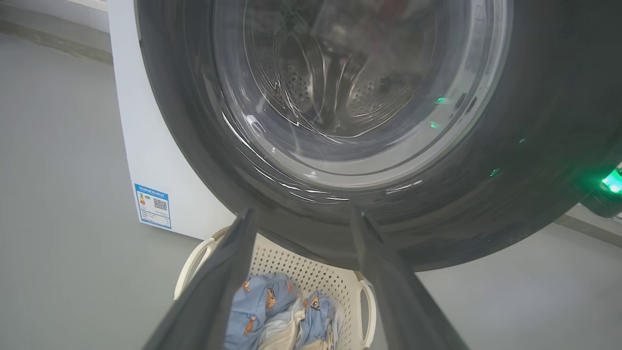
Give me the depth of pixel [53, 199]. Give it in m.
0.518 m
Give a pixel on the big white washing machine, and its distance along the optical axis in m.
[140, 121], 0.372 m
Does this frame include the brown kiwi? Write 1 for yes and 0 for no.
0
